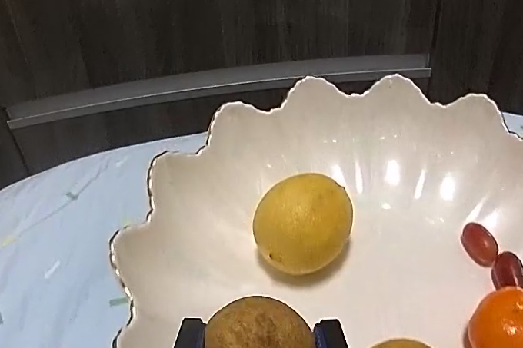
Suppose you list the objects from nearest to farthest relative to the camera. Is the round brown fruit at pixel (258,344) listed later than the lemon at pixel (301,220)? no
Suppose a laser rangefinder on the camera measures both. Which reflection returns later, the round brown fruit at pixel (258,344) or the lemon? the lemon
